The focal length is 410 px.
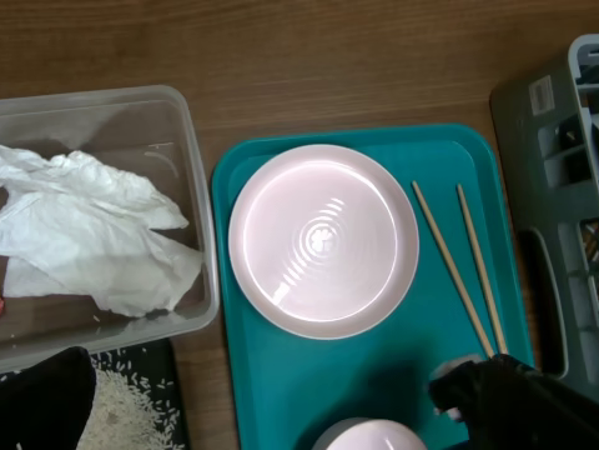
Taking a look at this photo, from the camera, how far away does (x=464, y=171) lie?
0.452 meters

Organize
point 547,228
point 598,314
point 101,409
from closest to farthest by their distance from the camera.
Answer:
point 101,409, point 598,314, point 547,228

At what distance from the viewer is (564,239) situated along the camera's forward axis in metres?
0.400

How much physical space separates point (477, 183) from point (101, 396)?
1.418ft

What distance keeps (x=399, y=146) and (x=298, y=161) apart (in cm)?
12.0

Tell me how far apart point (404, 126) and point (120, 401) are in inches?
15.05

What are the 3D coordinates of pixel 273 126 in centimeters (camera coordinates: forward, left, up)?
(42.2, 2.7, 10.2)

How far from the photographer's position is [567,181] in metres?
0.392

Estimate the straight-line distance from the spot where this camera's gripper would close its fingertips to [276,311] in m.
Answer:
0.290

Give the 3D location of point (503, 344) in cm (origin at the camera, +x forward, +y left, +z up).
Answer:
(42.6, -21.3, -12.4)

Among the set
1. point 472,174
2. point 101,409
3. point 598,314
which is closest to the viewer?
point 101,409

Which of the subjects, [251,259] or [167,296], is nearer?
[167,296]

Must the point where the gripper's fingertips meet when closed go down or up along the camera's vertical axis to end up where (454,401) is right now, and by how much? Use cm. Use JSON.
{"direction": "down", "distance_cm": 9.4}

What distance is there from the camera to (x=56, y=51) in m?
0.392

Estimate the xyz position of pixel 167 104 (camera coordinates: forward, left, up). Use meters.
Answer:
(0.309, 0.101, 0.093)

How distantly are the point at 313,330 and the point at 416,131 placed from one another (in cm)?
23.4

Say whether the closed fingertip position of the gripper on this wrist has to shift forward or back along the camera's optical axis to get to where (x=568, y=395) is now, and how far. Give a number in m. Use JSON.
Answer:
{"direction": "back", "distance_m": 0.022}

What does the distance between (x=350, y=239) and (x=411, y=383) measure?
15.6 centimetres

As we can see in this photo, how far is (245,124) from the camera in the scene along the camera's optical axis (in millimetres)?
416

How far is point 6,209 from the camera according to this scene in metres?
0.335

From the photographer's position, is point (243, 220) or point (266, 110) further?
point (266, 110)

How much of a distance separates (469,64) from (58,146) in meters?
0.452

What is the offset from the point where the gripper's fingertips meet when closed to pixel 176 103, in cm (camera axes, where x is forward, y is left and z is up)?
(21.1, 9.0, 12.7)

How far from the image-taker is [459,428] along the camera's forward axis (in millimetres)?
408

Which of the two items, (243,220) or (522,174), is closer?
(243,220)

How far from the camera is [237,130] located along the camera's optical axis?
414mm

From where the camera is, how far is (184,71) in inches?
16.24
